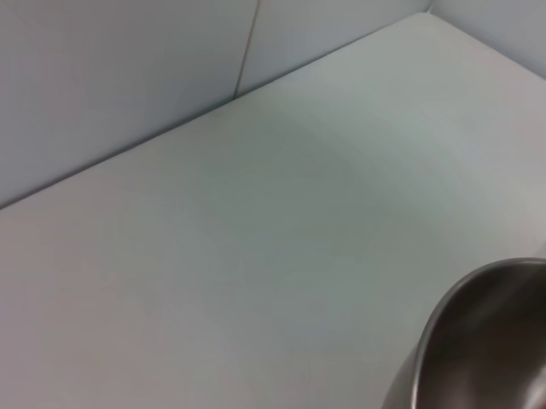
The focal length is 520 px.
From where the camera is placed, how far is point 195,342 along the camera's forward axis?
0.31 meters

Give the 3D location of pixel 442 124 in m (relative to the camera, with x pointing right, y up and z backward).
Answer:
(0.177, 0.083, -0.527)

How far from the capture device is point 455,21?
2.325ft

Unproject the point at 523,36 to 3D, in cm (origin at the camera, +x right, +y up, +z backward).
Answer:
(32.5, 21.7, -66.5)

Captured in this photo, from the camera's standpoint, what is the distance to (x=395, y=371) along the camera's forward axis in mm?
327

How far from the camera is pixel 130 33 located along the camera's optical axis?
1.075 feet

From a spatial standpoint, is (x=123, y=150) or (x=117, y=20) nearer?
(x=117, y=20)

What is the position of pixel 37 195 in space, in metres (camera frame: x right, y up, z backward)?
(-0.153, 0.007, -0.349)

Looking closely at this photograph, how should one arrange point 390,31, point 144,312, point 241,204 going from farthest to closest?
point 390,31
point 241,204
point 144,312

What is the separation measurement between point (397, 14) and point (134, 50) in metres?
0.42

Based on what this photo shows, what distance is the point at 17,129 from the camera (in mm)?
308

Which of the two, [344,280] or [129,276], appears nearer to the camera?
[129,276]

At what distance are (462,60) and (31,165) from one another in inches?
20.11

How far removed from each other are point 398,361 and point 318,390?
0.06m

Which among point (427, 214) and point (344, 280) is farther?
point (427, 214)

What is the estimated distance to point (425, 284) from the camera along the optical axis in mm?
381

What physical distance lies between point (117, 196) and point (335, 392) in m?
0.20

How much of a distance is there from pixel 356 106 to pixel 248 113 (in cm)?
11.7

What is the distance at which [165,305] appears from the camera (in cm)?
31.9

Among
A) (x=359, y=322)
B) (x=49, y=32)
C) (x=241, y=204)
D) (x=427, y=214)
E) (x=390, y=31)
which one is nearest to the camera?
(x=49, y=32)

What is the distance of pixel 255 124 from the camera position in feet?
1.49

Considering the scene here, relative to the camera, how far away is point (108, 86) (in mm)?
345

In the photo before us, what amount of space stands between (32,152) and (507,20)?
60.3 cm
